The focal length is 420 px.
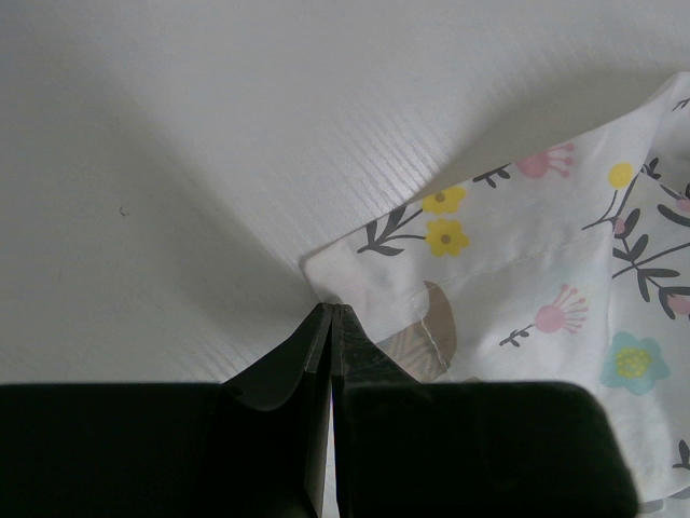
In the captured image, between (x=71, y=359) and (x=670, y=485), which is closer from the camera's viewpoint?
(x=71, y=359)

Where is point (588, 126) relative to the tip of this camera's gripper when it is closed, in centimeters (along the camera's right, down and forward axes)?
(9.4, -6.7, 0.4)

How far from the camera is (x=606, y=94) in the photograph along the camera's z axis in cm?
15.2

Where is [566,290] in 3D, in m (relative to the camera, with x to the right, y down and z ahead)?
(0.074, 0.009, 0.143)

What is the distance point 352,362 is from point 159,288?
0.080 metres

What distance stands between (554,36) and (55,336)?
7.64 inches

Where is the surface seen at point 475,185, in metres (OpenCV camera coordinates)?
(0.042, -0.026, 0.138)

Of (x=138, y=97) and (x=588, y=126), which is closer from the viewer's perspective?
(x=138, y=97)

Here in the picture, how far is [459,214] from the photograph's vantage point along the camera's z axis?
0.139 m

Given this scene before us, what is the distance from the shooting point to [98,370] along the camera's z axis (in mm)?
141

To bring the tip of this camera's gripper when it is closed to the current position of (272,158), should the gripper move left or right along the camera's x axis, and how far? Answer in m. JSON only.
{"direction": "left", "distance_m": 0.018}

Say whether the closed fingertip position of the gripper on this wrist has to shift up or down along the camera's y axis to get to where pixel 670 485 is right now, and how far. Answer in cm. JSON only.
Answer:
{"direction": "down", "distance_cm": 6.9}

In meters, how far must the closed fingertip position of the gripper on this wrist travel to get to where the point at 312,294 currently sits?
0.009

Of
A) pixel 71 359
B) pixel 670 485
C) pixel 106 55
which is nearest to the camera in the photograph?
pixel 106 55

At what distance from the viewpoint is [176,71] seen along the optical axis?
0.123 metres

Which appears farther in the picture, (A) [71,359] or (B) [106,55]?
(A) [71,359]

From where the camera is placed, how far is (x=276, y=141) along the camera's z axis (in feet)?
0.438

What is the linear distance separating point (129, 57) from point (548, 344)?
16.1 centimetres

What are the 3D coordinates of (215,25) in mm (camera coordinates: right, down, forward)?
(-39, -70, 122)

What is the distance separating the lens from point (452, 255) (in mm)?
142

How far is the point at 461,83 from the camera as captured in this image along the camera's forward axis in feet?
0.461

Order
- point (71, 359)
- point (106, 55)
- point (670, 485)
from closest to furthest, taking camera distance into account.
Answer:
point (106, 55) → point (71, 359) → point (670, 485)

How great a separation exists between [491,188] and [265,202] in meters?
0.074

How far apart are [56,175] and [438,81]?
0.400 feet

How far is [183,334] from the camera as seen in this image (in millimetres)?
144

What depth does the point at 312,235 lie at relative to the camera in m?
0.144

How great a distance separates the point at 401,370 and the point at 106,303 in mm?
103
